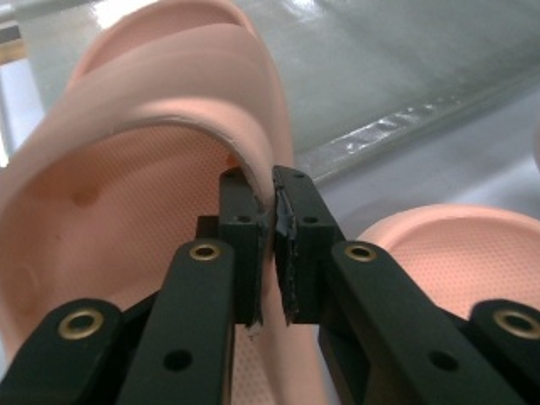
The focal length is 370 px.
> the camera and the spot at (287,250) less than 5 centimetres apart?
Nope.
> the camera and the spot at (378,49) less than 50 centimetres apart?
Yep.
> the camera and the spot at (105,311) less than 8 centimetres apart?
Yep.
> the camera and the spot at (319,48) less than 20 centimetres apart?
Nope.
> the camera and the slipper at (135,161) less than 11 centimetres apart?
Nope.
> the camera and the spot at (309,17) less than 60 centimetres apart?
Yep.
